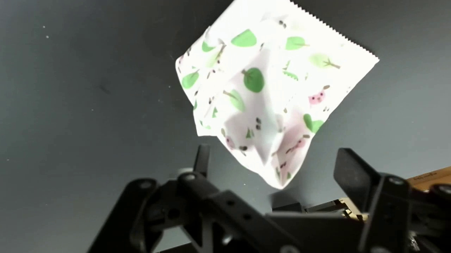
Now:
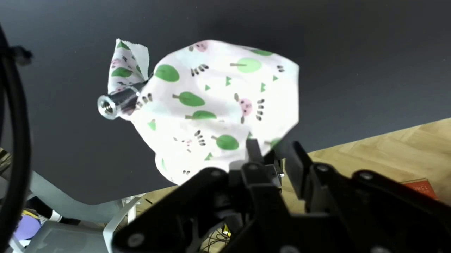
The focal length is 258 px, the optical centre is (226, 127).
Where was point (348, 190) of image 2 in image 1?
on the gripper
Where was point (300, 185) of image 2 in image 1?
on the gripper
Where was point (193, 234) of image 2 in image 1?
on the gripper
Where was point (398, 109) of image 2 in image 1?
out of view
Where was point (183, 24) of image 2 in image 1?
[152, 108]
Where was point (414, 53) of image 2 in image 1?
out of view
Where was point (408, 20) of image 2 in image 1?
out of view
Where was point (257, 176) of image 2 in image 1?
on the gripper
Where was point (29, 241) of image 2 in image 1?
out of view
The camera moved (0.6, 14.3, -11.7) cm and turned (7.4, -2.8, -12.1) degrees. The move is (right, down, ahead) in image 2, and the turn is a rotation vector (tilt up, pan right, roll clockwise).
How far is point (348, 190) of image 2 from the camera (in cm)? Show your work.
Same point in image 1: it moves with the camera, so can't triangulate
Depth by eye ~ 10.2 cm
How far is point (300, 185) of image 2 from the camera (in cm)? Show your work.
Same point in image 1: it moves with the camera, so can't triangulate
Depth by eye ~ 14.0 cm
